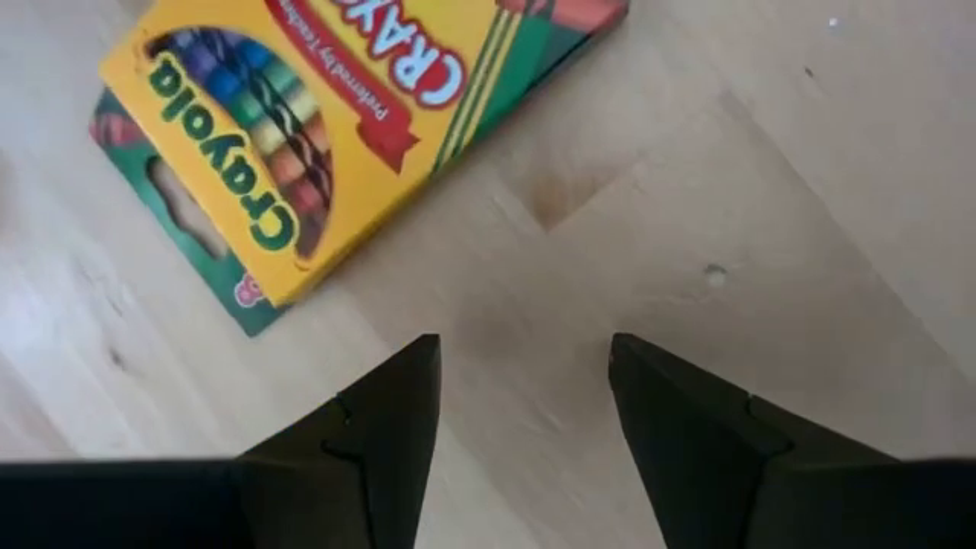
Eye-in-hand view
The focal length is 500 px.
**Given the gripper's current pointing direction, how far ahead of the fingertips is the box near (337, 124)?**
1.7 cm.

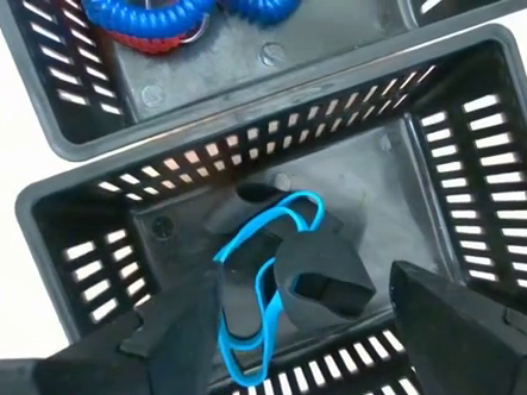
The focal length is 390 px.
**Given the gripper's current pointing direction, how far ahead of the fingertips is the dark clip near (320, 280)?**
3.2 cm.

